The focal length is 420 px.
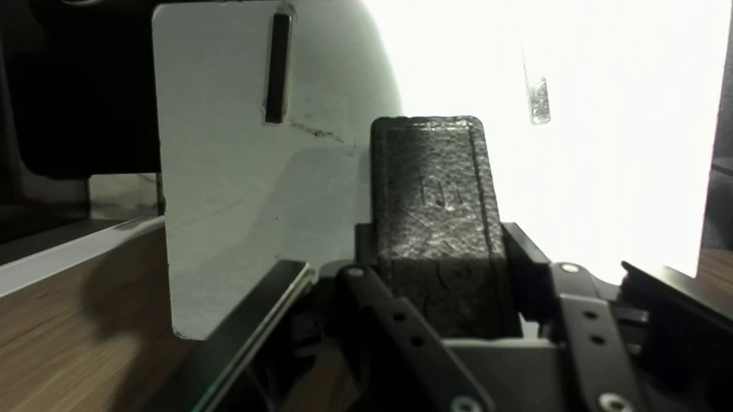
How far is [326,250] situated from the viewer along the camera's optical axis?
0.243 metres

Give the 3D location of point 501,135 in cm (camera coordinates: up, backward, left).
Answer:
(3.8, -22.4, -7.3)

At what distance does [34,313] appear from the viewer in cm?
60.8

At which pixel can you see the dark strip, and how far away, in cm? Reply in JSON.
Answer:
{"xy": [279, 68], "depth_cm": 23.5}

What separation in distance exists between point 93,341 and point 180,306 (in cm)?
37.4

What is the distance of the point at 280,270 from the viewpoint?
11.9 cm

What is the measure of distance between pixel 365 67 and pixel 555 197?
12.4 centimetres

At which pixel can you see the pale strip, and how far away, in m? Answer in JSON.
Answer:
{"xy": [539, 101], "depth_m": 0.219}

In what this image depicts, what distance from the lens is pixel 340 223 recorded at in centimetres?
24.0

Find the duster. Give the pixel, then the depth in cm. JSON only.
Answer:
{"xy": [433, 185], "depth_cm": 17.1}

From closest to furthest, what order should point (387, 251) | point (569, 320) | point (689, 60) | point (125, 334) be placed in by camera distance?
point (569, 320), point (387, 251), point (689, 60), point (125, 334)

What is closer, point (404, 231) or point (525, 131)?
point (404, 231)

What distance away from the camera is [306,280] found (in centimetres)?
11.7

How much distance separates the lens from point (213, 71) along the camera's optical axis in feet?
0.793

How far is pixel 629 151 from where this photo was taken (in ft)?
0.707

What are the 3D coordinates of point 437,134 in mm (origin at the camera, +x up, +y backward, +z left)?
(32, -184, -31)

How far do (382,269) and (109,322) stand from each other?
0.585 m

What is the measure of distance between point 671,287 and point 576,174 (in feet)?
0.383

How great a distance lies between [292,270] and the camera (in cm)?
11.9

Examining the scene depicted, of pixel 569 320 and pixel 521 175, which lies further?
pixel 521 175
